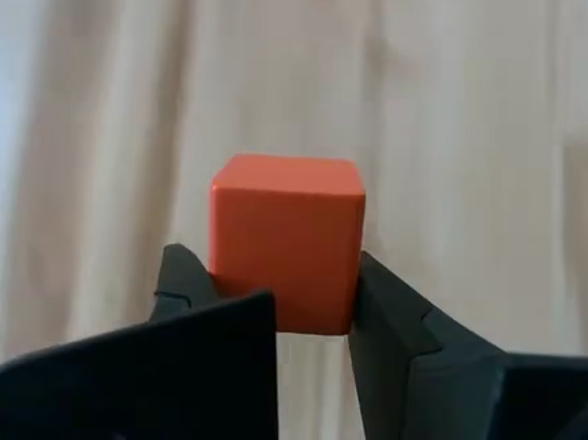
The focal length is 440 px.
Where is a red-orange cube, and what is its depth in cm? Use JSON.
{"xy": [287, 200], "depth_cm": 8.3}
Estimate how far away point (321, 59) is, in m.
0.215
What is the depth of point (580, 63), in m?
0.200
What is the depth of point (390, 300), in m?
0.078
